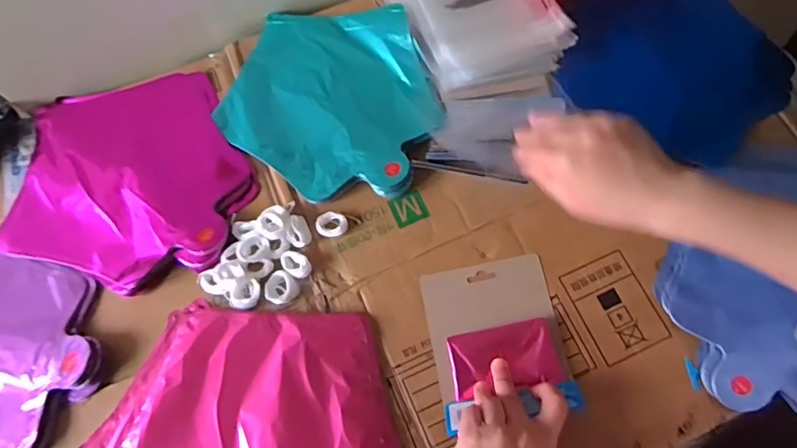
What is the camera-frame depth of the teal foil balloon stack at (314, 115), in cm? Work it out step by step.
Edge pixels: (211, 114), (446, 114)
True span parallel to the image plane ≈ 24.7 cm
Span in the image = 446 − 211 = 235 px
Focal length ≈ 530 px
Depth = focal length × true span / span in the image = 530 × 24.7 / 235 = 55.7 cm
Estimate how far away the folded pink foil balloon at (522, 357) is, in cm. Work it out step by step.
Edge pixels: (451, 370), (559, 350)
True span parallel to the image plane ≈ 9.7 cm
Span in the image = √((559 − 451)² + (370 − 350)²) = 110 px
Depth = focal length × true span / span in the image = 530 × 9.7 / 110 = 46.7 cm
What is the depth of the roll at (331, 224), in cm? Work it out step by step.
Edge pixels: (315, 224), (348, 224)
True span parallel to the image plane ≈ 3.3 cm
Span in the image = 348 − 315 = 33 px
Depth = focal length × true span / span in the image = 530 × 3.3 / 33 = 53.0 cm
